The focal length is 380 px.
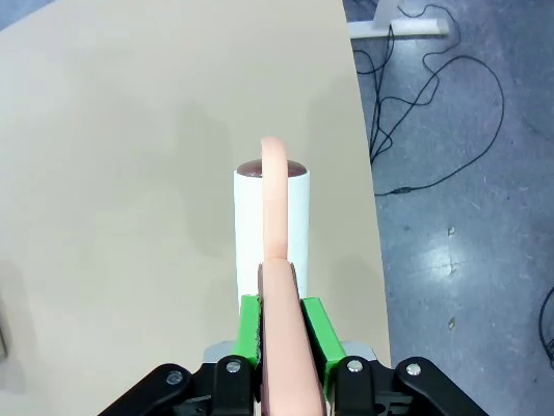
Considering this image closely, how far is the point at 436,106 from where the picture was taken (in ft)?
3.825

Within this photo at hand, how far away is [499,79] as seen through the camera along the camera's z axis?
113.1 cm

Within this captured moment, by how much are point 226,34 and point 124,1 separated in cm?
14.3

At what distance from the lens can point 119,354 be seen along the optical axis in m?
0.389

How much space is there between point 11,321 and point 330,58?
20.41 inches

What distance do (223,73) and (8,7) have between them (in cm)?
187.1

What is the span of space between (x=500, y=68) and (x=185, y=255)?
1298 mm

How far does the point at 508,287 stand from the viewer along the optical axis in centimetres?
115.9

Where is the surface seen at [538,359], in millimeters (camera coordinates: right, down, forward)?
(1035, 599, 1148)

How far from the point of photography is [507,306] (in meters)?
1.161

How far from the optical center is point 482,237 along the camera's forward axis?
1166 millimetres

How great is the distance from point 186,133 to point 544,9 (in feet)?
5.070

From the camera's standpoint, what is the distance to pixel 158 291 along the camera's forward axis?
0.379 m

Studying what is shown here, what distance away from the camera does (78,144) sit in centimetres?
38.3

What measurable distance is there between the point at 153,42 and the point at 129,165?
0.450ft

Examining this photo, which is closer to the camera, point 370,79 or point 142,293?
point 142,293

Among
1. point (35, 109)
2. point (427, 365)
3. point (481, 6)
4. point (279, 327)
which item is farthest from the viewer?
point (481, 6)

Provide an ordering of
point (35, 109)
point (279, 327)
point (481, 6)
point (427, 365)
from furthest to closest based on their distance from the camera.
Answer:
point (481, 6) → point (35, 109) → point (279, 327) → point (427, 365)

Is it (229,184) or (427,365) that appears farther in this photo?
(229,184)

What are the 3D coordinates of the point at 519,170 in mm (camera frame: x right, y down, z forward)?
(857, -141, 1138)

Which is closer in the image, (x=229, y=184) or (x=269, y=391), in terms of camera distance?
(x=269, y=391)

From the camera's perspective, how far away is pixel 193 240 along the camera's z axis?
371 millimetres

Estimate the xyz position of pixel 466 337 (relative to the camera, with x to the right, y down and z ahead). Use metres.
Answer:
(0.681, 0.467, 1.185)
